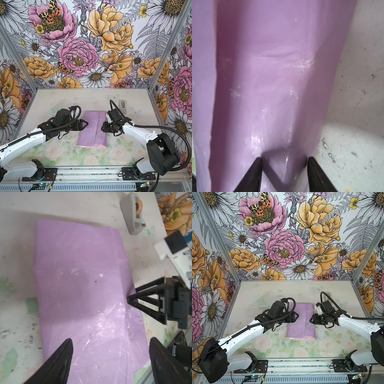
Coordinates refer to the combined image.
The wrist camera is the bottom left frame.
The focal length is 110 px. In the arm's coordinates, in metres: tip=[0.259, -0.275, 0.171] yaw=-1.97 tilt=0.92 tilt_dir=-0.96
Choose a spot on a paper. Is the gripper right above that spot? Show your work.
Paper: pixel (77, 280)
Spot straight below the gripper: (75, 332)
Error right in the picture ≈ -0.004 m
Error up in the picture ≈ 0.074 m
Picture right, in the arm's axes = (cos(yaw), sin(yaw)) = (cos(-1.97), sin(-1.97)) = (-0.389, -0.921)
Picture up, in the arm's axes = (-sin(yaw), cos(yaw)) = (0.921, -0.389)
Move = error right × picture right + error up × picture up = -0.004 × (-0.389, -0.921) + 0.074 × (0.921, -0.389) = (0.070, -0.025) m
New position = tip + move = (0.259, -0.275) + (0.070, -0.025) = (0.329, -0.300) m
Distance to move = √(0.070² + (-0.025)²) = 0.074 m
Lined up (within 0.02 m)? 0.074 ≥ 0.02, so no
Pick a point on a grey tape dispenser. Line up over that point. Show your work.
Grey tape dispenser: pixel (134, 212)
Spot straight below the gripper: (75, 332)
Error right in the picture ≈ 0.174 m
Error up in the picture ≈ 0.333 m
Picture right, in the arm's axes = (cos(yaw), sin(yaw)) = (cos(-1.97), sin(-1.97)) = (-0.389, -0.921)
Picture up, in the arm's axes = (-sin(yaw), cos(yaw)) = (0.921, -0.389)
Move = error right × picture right + error up × picture up = 0.174 × (-0.389, -0.921) + 0.333 × (0.921, -0.389) = (0.239, -0.290) m
New position = tip + move = (0.259, -0.275) + (0.239, -0.290) = (0.498, -0.565) m
Distance to move = √(0.239² + (-0.290)²) = 0.376 m
Lined up already (within 0.02 m)? 0.376 ≥ 0.02, so no
